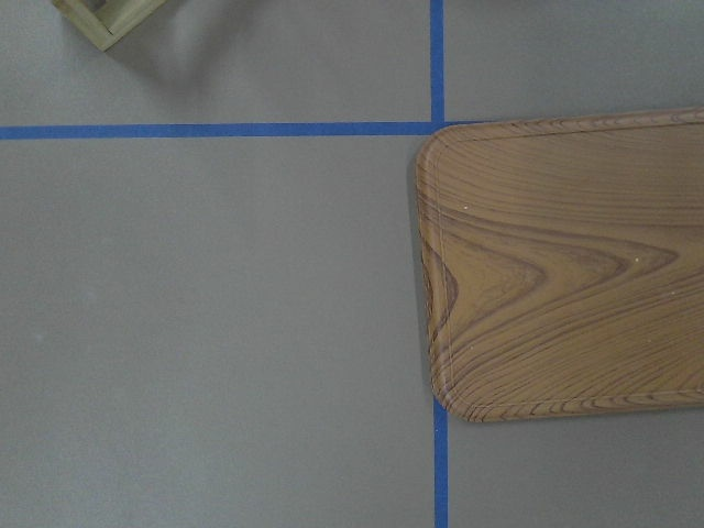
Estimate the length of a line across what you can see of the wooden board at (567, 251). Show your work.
Real size ≈ 21.1 cm
Edge pixels: (558, 120), (579, 413)
Size in the image = √((579 - 558)² + (413 - 120)²) = 294 px
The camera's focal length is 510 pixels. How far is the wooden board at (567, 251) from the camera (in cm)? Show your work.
Distance from the camera = focal length × real size / size in the image = 510 × 21.1 / 294 = 36.6 cm
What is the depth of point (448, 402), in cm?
36.6
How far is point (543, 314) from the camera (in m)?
0.366
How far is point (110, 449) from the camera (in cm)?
37.9
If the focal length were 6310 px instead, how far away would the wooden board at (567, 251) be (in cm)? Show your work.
Distance from the camera = focal length × real size / size in the image = 6310 × 21.1 / 294 = 452.9 cm
